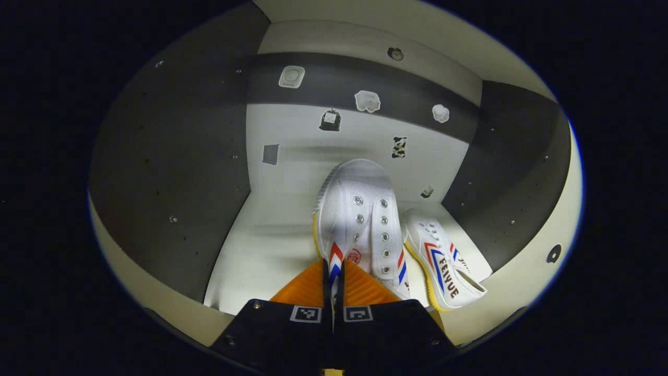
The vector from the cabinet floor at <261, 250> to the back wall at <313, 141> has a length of 20.2 centimeters.
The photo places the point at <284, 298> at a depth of 7.4 centimeters.
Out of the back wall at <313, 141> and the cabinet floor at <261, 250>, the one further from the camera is the back wall.
